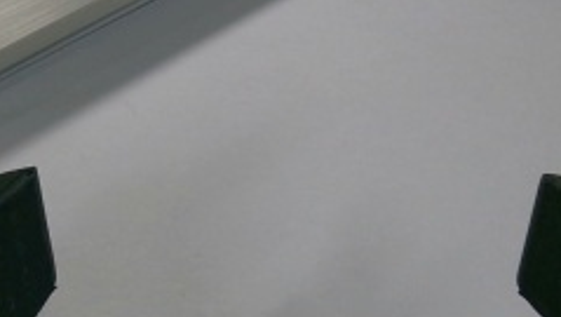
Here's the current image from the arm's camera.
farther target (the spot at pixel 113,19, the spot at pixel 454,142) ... The spot at pixel 113,19.
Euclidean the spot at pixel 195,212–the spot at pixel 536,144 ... 13.9 cm.
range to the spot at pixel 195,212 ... 18.4 cm.
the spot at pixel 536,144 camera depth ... 21.1 cm.
